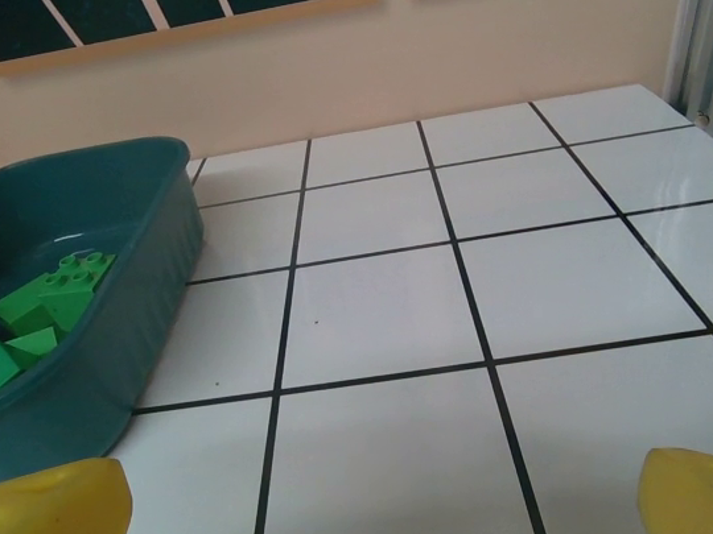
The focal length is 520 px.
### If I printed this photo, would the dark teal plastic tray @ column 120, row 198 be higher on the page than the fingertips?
yes

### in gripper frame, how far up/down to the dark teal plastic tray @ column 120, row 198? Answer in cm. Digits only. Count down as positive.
3.5

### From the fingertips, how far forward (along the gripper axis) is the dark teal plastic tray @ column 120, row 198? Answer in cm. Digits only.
29.4

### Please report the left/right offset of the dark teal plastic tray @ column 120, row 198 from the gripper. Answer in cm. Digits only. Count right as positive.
-18.1

